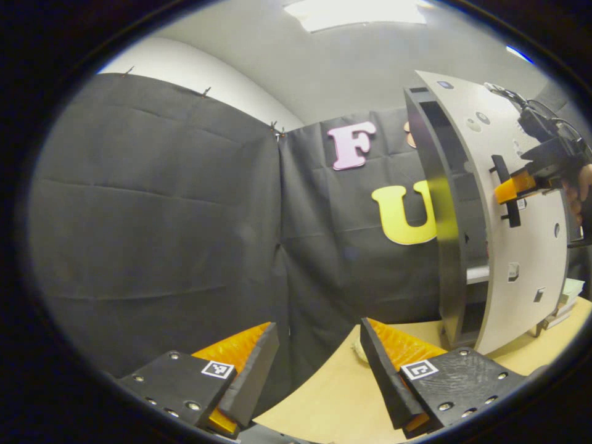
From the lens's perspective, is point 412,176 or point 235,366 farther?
point 412,176

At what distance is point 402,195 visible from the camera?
2.096 feet

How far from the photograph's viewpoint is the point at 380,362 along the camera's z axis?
0.249 feet

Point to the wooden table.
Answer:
[345, 401]

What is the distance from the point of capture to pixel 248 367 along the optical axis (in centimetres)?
7.9

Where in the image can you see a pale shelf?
[478, 272]

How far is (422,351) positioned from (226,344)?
12.4cm

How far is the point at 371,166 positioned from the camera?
2.368 ft

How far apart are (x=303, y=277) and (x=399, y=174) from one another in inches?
24.64

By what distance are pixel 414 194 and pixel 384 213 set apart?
5.59 inches

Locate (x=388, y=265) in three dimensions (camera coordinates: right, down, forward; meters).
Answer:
(0.336, 0.182, 0.647)

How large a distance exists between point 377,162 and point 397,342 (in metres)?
0.760

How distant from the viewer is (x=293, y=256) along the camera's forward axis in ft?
2.798

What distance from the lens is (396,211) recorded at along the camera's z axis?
642mm

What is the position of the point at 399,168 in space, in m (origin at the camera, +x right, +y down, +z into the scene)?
(0.395, -0.241, 0.660)

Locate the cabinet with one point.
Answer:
(449, 246)

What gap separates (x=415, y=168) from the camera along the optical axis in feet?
2.054

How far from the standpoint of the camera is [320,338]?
2.489 feet
